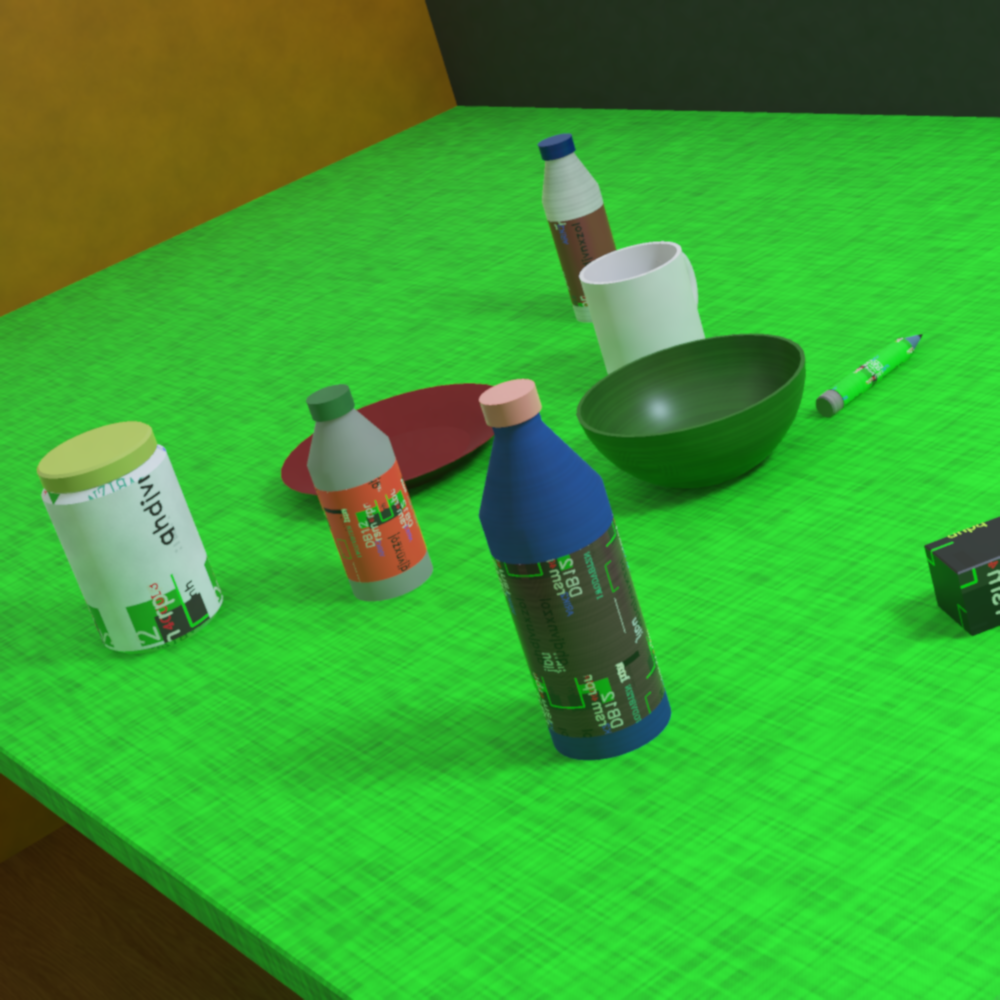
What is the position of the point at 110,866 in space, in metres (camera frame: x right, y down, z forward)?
(-0.466, 0.439, 2.418)

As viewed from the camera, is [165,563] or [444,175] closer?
[165,563]

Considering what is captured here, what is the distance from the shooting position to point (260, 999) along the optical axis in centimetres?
208.2

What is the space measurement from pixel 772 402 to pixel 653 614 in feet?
0.598

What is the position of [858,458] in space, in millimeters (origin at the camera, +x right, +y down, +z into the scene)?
(239, -28, 1345)

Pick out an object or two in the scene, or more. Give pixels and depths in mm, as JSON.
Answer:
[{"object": "bottle", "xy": [364, 499], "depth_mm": 1332}, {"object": "mug", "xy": [641, 301], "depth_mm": 1521}]

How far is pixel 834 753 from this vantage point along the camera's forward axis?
1036 millimetres

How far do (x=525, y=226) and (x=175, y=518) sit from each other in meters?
0.800

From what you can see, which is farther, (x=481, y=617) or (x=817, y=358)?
(x=817, y=358)

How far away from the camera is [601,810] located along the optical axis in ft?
3.450

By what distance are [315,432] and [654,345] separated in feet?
1.049

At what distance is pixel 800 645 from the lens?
3.757 feet

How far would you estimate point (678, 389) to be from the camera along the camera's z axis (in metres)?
1.456

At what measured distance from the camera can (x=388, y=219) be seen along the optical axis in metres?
2.267

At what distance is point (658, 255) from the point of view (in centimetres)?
157.9

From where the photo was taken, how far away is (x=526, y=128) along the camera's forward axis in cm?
246.7

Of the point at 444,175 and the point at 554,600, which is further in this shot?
the point at 444,175

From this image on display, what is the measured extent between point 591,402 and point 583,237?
13.17 inches
